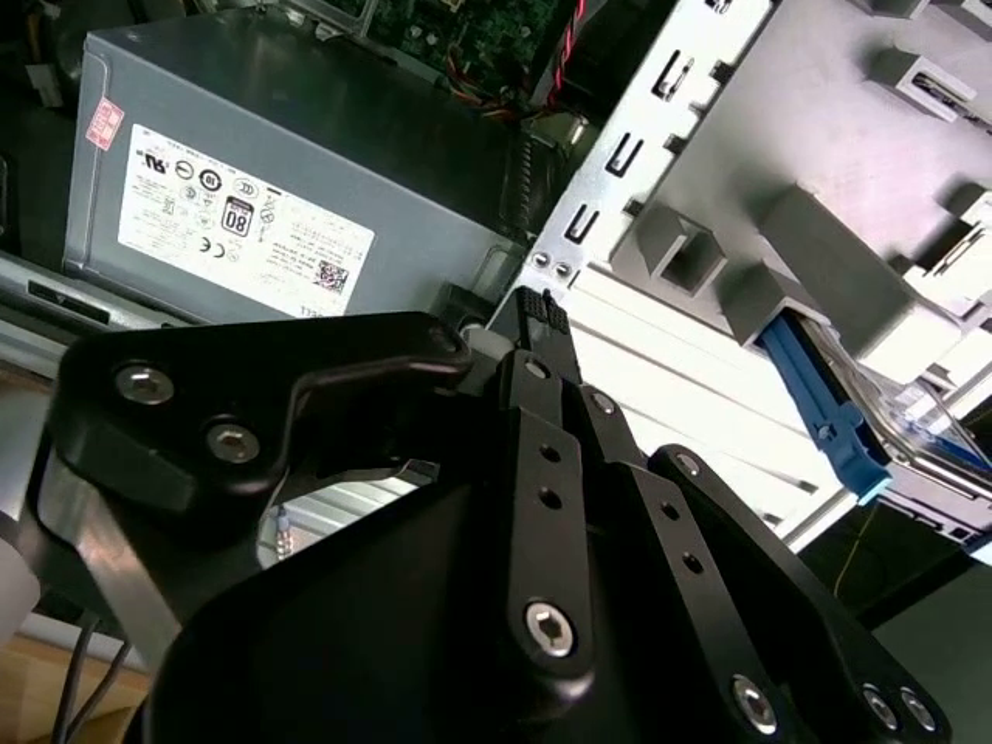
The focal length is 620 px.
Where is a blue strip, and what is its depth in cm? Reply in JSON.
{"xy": [831, 419], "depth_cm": 26.8}
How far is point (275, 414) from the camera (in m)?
0.079
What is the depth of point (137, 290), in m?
0.212
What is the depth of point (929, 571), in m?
1.656
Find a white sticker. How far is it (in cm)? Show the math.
Location: (197, 216)
Edges: (125, 182), (356, 280)
Size in pixels = sqrt((356 - 125)**2 + (280 - 182)**2) = 251 px
True size ~ 7.7 cm
Distance from the camera = focal length * true size / size in pixels = 620 * 7.7 / 251 = 19.0 cm
